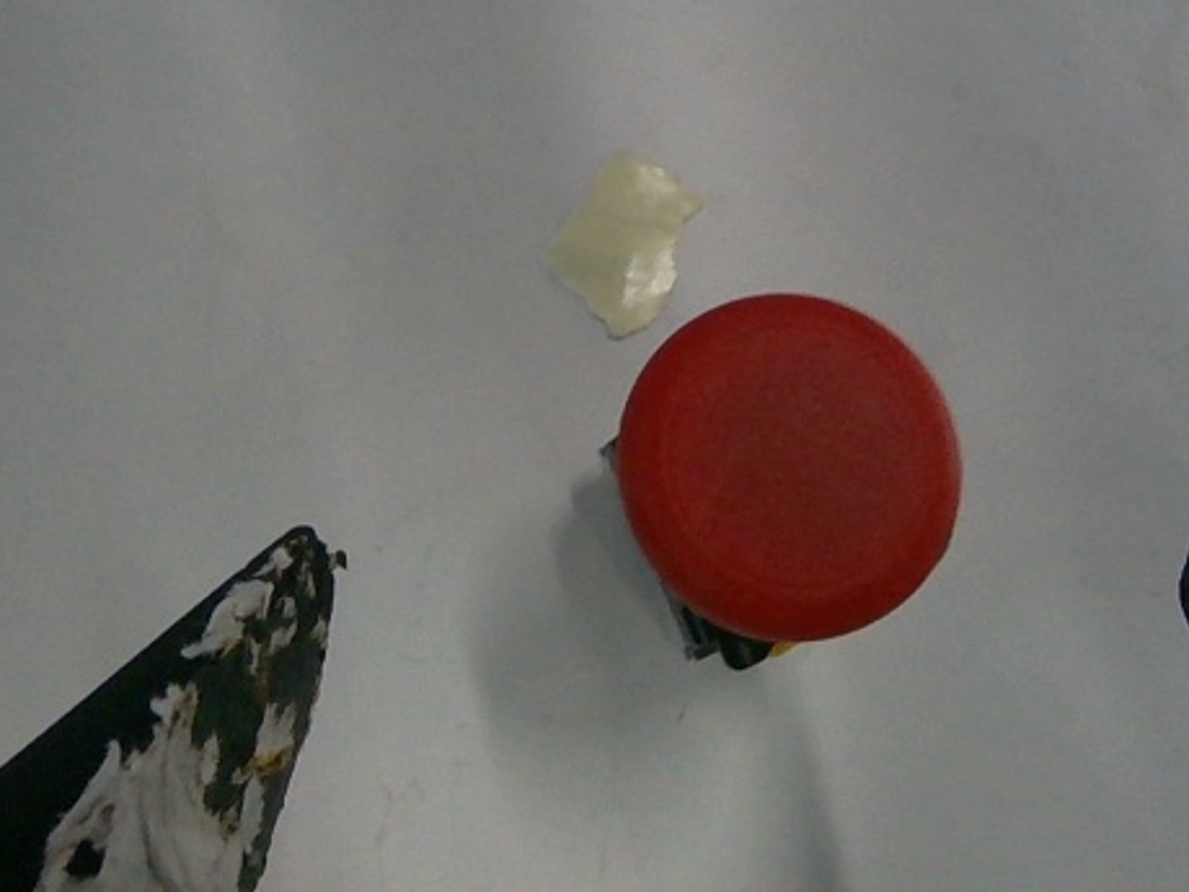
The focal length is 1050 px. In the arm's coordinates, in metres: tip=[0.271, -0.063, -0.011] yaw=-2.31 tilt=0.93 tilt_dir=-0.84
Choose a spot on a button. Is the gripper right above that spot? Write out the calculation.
Button: pixel (789, 466)
Going straight down, the gripper lands at: (759, 576)
Gap right in the image ~ 0.003 m
Gap up in the image ~ 0.011 m
Image right, in the arm's axes = (cos(yaw), sin(yaw)) = (cos(-2.31), sin(-2.31)) = (-0.674, -0.739)
Image up, in the arm's axes = (-sin(yaw), cos(yaw)) = (0.739, -0.674)
Move = gap right * image right + gap up * image up = 0.003 * (-0.674, -0.739) + 0.011 * (0.739, -0.674) = (0.006, -0.010) m
Target = tip + move = (0.271, -0.063) + (0.006, -0.010) = (0.277, -0.073) m
Length of the move = sqrt(0.006**2 + (-0.010)**2) = 0.012 m
Lined up (within 0.02 m)? 0.012 < 0.02, so yes
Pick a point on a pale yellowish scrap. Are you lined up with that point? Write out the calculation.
Pale yellowish scrap: pixel (624, 244)
Going straight down, the gripper lands at: (759, 576)
Gap right in the image ~ -0.009 m
Gap up in the image ~ 0.070 m
Image right, in the arm's axes = (cos(yaw), sin(yaw)) = (cos(-2.31), sin(-2.31)) = (-0.674, -0.739)
Image up, in the arm's axes = (-sin(yaw), cos(yaw)) = (0.739, -0.674)
Move = gap right * image right + gap up * image up = -0.009 * (-0.674, -0.739) + 0.070 * (0.739, -0.674) = (0.058, -0.041) m
Target = tip + move = (0.271, -0.063) + (0.058, -0.041) = (0.329, -0.104) m
Length of the move = sqrt(0.058**2 + (-0.041)**2) = 0.071 m
Lined up (within 0.02 m)? 0.071 >= 0.02, so no
